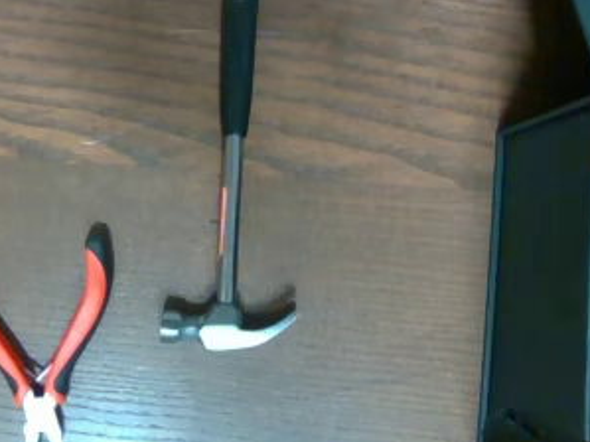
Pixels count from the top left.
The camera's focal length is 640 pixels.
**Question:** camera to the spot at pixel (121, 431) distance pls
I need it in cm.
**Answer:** 30.2 cm.

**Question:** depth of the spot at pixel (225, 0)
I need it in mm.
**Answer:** 318 mm.

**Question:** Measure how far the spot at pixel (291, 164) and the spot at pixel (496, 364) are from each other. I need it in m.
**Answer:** 0.137 m.

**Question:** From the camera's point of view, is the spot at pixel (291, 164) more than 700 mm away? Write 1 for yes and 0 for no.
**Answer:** 0

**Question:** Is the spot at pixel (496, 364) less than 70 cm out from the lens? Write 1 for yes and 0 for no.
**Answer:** 1

